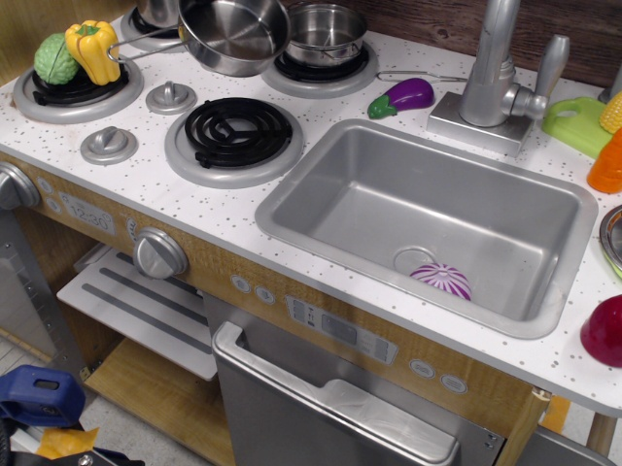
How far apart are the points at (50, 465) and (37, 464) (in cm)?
0.6
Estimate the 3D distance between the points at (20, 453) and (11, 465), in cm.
0.6
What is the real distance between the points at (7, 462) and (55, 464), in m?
0.022
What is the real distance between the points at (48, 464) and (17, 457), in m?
0.015
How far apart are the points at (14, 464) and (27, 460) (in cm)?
0.6
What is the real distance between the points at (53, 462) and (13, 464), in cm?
1.8
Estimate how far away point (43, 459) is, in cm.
25.9
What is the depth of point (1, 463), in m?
0.258
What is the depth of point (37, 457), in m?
0.259
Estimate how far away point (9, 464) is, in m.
0.258
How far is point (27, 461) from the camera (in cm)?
25.8
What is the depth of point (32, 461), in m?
0.258
